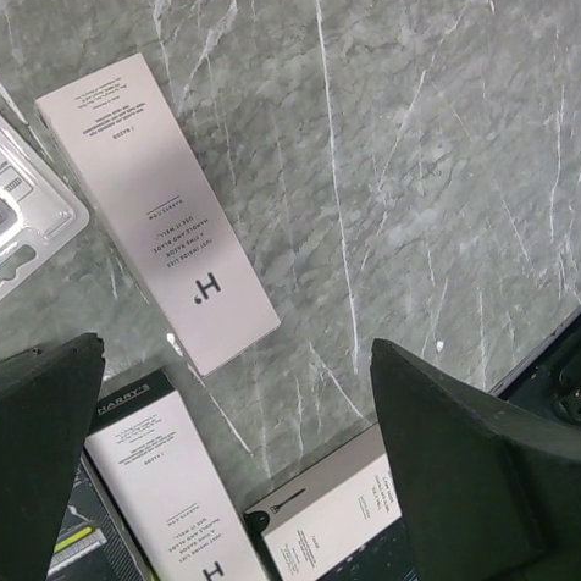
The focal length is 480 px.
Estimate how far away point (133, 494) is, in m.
0.263
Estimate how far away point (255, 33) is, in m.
0.291
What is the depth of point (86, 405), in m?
0.135
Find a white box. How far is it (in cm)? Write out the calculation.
Location: (320, 519)
Opposite edges: (307, 469), (362, 550)
Apparent size = √((362 - 307)² + (550 - 469)²) = 98 px
Actual size ≈ 6.8 cm
Distance from the camera = focal length · actual size / apparent size = 480 · 6.8 / 98 = 33.3 cm
